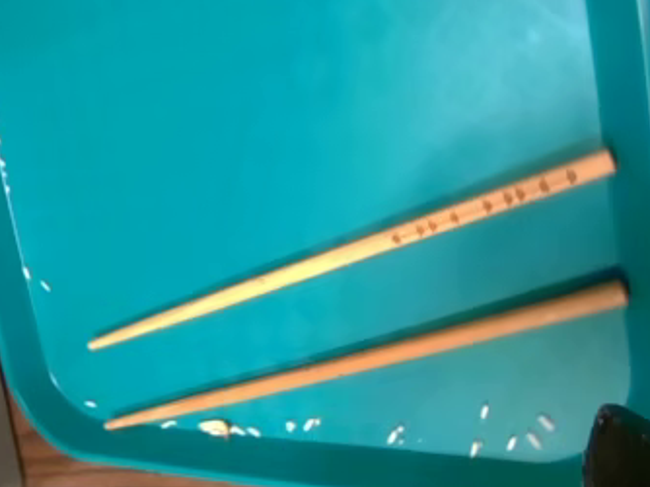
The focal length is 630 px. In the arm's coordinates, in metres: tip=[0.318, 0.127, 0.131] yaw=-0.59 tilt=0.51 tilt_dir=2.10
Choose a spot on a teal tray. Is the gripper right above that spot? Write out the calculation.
Teal tray: at (271, 49)
Where the gripper would land: (464, 233)
Offset right in the image: about -0.074 m
Offset up in the image: about 0.061 m
Image right, in the arm's axes = (cos(yaw), sin(yaw)) = (cos(-0.59), sin(-0.59)) = (0.831, -0.556)
Image up, in the arm's axes = (-sin(yaw), cos(yaw)) = (0.556, 0.831)
Move = offset right * image right + offset up * image up = -0.074 * (0.831, -0.556) + 0.061 * (0.556, 0.831) = (-0.028, 0.092) m
New position = tip + move = (0.318, 0.127) + (-0.028, 0.092) = (0.290, 0.219) m
Distance to move = sqrt((-0.028)^2 + 0.092^2) = 0.096 m
Lined up (within 0.02 m)? 0.096 >= 0.02, so no
